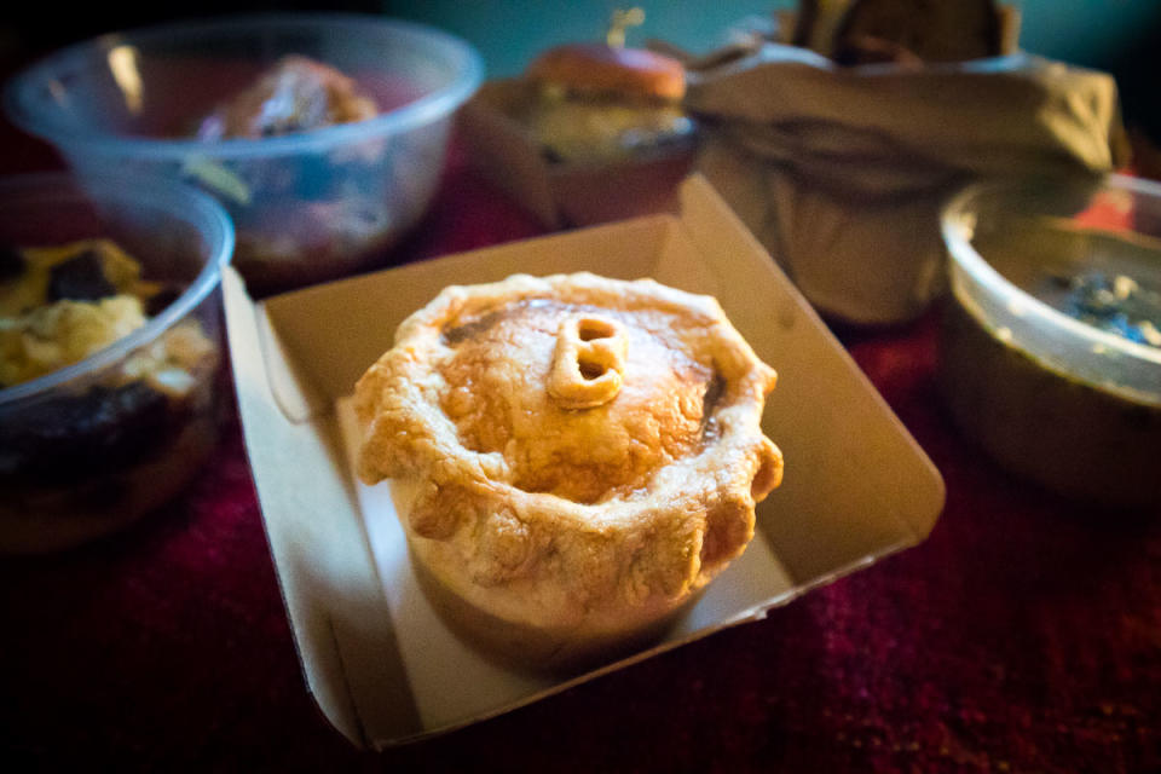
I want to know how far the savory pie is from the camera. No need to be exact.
Roughly 18 cm.
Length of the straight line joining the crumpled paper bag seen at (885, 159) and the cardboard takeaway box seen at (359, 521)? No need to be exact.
Roughly 22 cm.
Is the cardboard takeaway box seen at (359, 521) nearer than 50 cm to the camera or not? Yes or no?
Yes.
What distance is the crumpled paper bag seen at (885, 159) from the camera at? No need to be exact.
Roughly 29 cm.
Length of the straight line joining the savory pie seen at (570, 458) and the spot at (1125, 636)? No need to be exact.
Roughly 17 cm.
